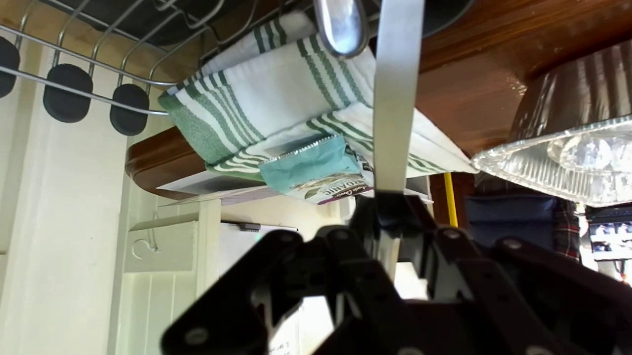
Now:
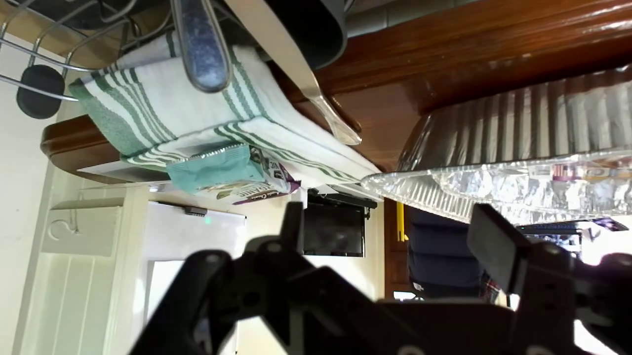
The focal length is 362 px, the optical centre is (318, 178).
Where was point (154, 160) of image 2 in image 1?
[240, 165]
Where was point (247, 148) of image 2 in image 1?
[341, 139]
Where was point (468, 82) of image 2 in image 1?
[605, 28]
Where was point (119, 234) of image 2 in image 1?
[197, 248]
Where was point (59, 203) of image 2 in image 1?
[136, 225]
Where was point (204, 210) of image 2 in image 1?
[258, 225]
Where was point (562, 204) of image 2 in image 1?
out of view
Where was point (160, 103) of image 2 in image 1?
[249, 103]
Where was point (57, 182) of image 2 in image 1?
[132, 205]
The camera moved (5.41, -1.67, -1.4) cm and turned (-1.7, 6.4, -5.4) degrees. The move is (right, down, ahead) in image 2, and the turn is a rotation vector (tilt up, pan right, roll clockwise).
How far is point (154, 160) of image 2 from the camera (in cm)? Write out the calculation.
Same point in image 1: (240, 165)
Lens distortion: small
Without the rotation = (240, 165) rotated by (1.7, -6.4, 5.4) degrees = (198, 144)
Shift in x = 198 − 154 = 44 px
Pixels from centre = 198 − 318 = -120 px
Depth = (focal length × move right − pixels from centre × move ahead) ÷ shift = (362 × 5.41 − (-120) × (-1.4)) ÷ 44 = (1958.42 − 168) ÷ 44 = 1790.42 ÷ 44 = 40.7 cm
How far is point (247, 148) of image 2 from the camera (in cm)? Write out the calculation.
Same point in image 1: (341, 139)
Lens distortion: small
Without the rotation = (341, 139) rotated by (1.7, -6.4, 5.4) degrees = (305, 129)
Shift in x = 305 − 247 = 58 px
Pixels from centre = 305 − 318 = -13 px
Depth = (focal length × move right − pixels from centre × move ahead) ÷ shift = (362 × 5.41 − (-13) × (-1.4)) ÷ 58 = (1958.42 − 18.2) ÷ 58 = 1940.22 ÷ 58 = 33.5 cm
